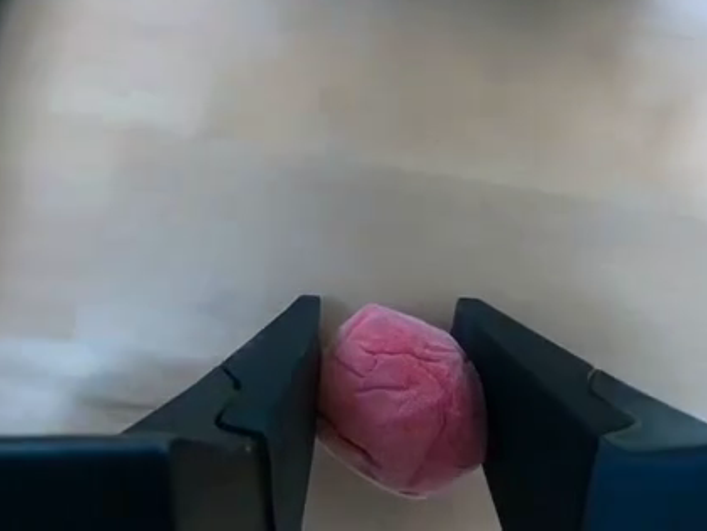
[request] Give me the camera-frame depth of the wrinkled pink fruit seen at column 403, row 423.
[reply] roughly 0.083 m
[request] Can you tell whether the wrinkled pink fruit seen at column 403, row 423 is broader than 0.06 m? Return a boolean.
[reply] false
